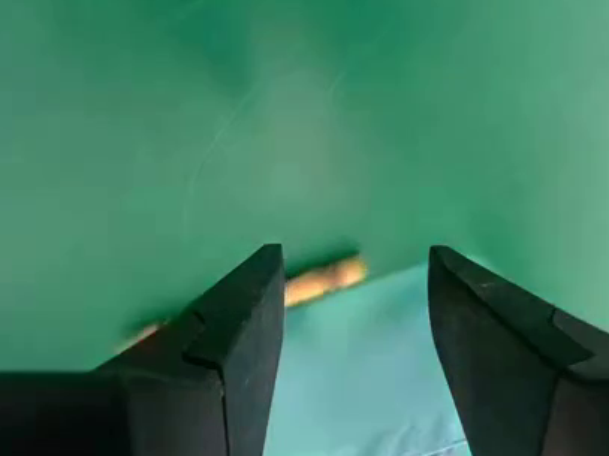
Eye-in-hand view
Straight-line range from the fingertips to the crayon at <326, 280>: 67 mm.
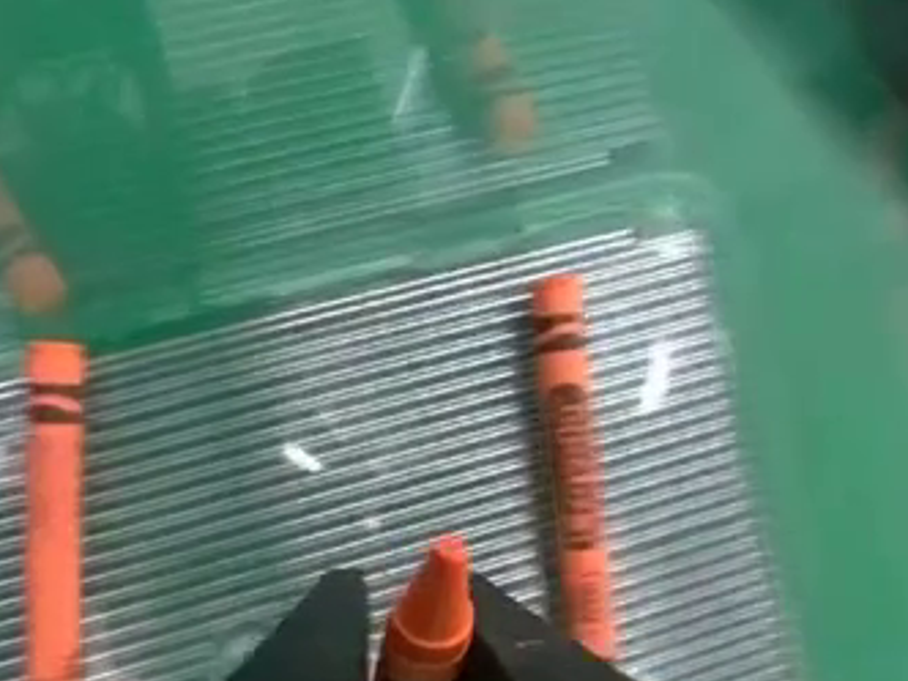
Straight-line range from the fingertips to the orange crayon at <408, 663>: 21 mm.
